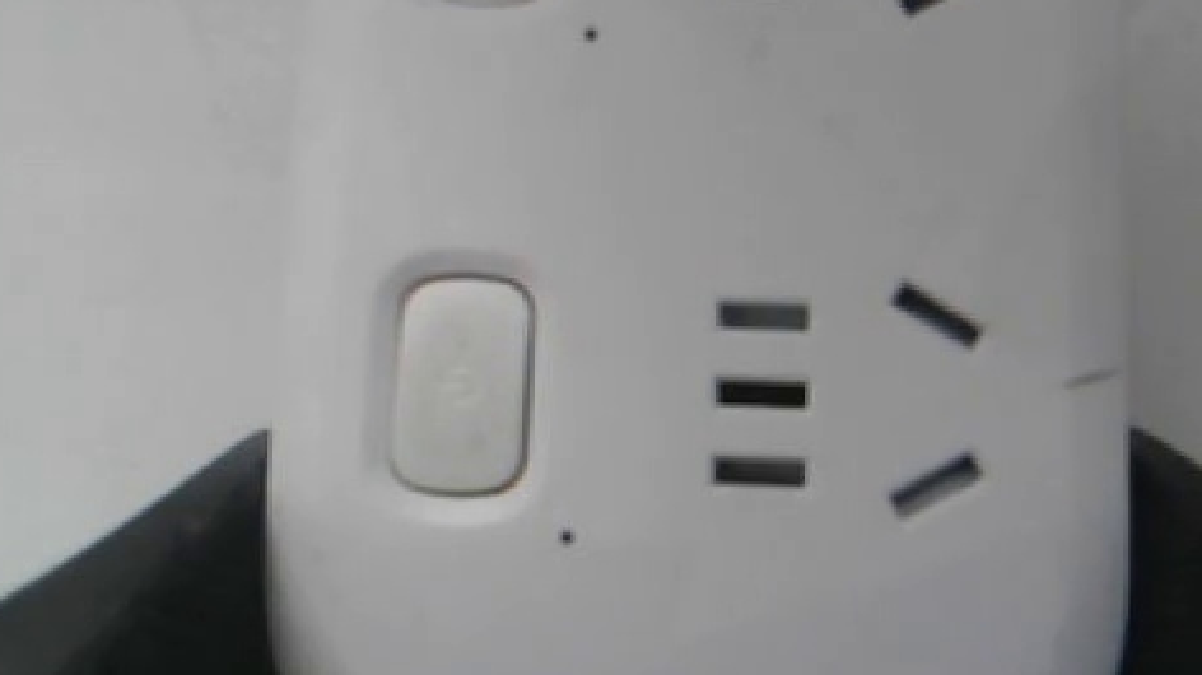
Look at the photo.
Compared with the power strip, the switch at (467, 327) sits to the left in the photo.
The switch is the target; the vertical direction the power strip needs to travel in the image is up.
